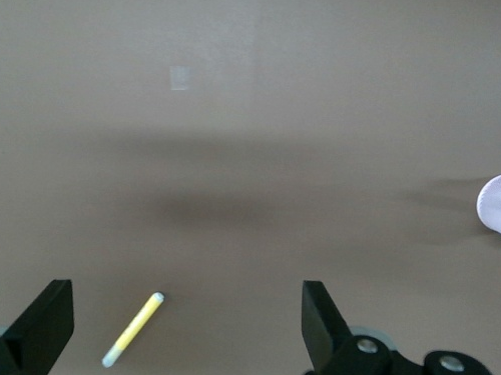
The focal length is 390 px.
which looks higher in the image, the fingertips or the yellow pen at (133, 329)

The fingertips.

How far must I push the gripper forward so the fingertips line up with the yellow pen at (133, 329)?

35.1 cm.

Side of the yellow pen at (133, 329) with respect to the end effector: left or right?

Left.

